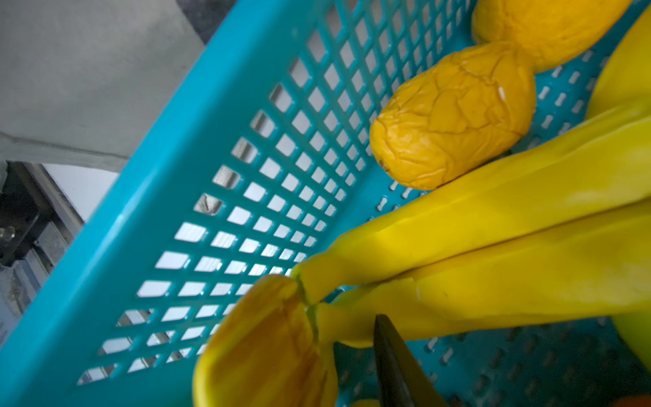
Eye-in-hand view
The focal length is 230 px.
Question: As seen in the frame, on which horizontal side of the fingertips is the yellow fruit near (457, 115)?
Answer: right

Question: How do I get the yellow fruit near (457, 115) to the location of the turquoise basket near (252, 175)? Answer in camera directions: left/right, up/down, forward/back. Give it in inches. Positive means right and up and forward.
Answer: [-3.3, -1.0, -0.5]

